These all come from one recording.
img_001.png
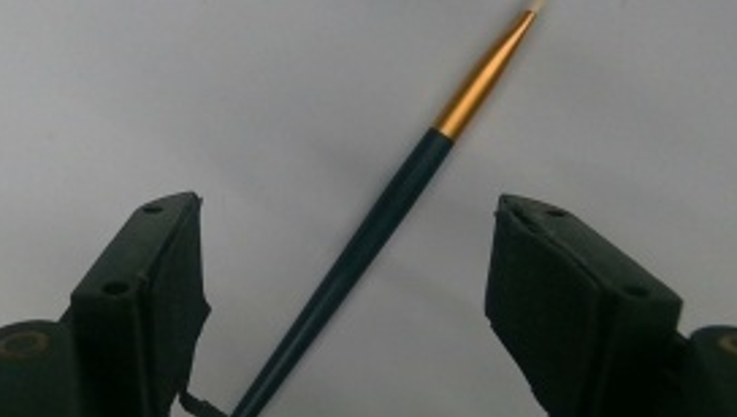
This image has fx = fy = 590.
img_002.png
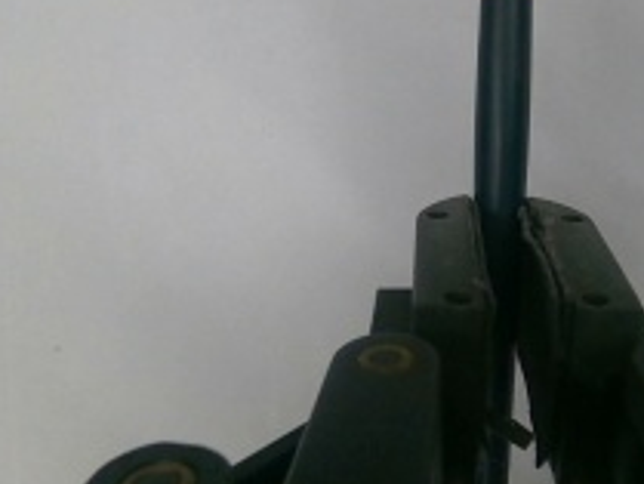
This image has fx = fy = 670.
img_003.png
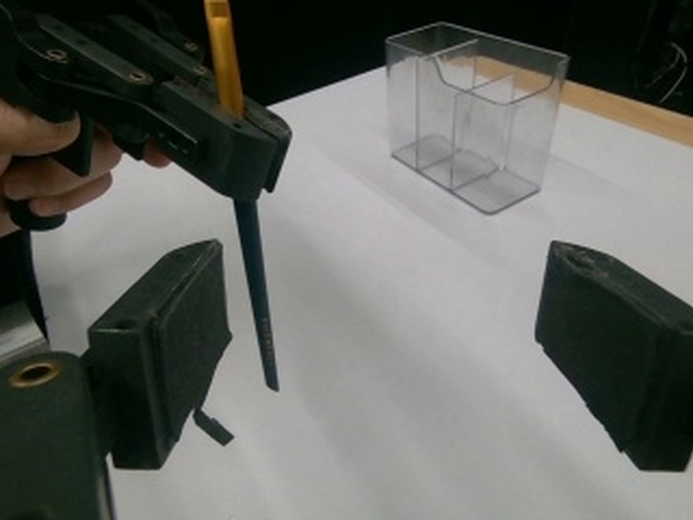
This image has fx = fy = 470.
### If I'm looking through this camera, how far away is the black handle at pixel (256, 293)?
around 17.6 centimeters

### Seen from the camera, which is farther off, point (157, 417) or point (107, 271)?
point (107, 271)

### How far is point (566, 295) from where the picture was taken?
around 8.9 centimeters

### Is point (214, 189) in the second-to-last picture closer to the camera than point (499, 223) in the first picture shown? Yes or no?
no

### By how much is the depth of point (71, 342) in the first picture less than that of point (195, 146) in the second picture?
9.5 centimeters

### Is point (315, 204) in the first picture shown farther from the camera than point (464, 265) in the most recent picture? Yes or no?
no

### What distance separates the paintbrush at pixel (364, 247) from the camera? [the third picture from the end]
around 15.3 centimeters

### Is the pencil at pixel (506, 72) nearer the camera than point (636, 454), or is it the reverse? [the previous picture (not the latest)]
point (636, 454)

